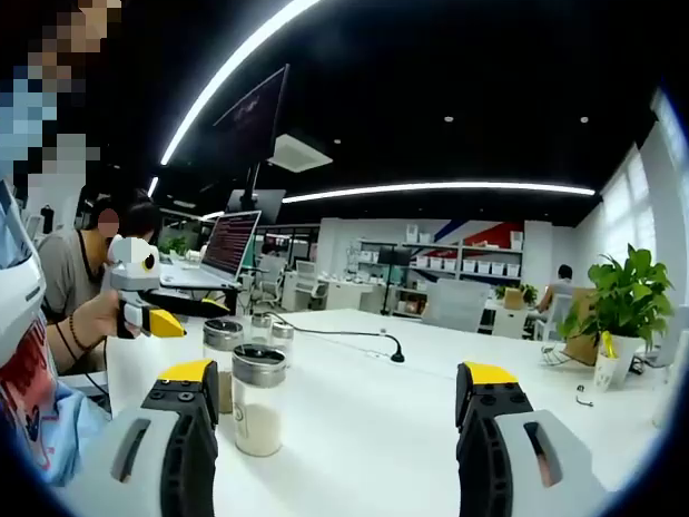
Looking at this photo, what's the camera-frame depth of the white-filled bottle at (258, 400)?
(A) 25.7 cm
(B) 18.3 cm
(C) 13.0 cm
B
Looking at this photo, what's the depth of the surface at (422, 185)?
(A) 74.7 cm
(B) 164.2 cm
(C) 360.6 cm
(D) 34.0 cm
C
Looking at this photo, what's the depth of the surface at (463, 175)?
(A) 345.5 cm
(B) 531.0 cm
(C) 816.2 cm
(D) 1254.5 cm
A
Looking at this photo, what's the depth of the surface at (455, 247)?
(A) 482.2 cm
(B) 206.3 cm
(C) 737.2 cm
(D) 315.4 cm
A
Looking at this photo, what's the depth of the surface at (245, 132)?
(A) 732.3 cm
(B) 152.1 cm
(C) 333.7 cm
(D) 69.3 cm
D
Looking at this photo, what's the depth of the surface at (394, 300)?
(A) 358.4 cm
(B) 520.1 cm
B
